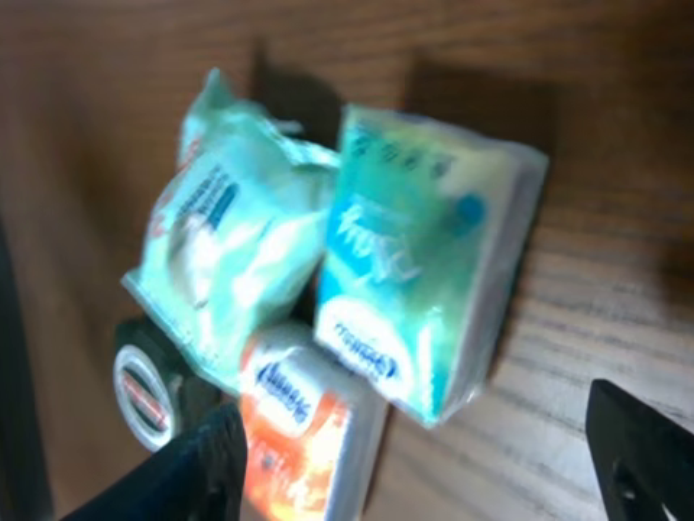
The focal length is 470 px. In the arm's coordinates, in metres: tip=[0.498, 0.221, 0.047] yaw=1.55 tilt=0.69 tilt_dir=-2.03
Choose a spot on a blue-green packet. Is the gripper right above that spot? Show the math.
Blue-green packet: pixel (233, 252)
Where the gripper would land: (487, 371)
Error right in the picture ≈ -0.087 m
Error up in the picture ≈ 0.026 m
Picture right, in the arm's axes = (cos(yaw), sin(yaw)) = (cos(1.55), sin(1.55)) = (0.021, 1.000)
Picture up, in the arm's axes = (-sin(yaw), cos(yaw)) = (-1.000, 0.021)
Move = error right * picture right + error up * picture up = -0.087 * (0.021, 1.000) + 0.026 * (-1.000, 0.021) = (-0.028, -0.086) m
Target = tip + move = (0.498, 0.221) + (-0.028, -0.086) = (0.470, 0.135) m
Distance to move = sqrt((-0.028)^2 + (-0.086)^2) = 0.090 m
Lined up (within 0.02 m)? 0.090 >= 0.02, so no
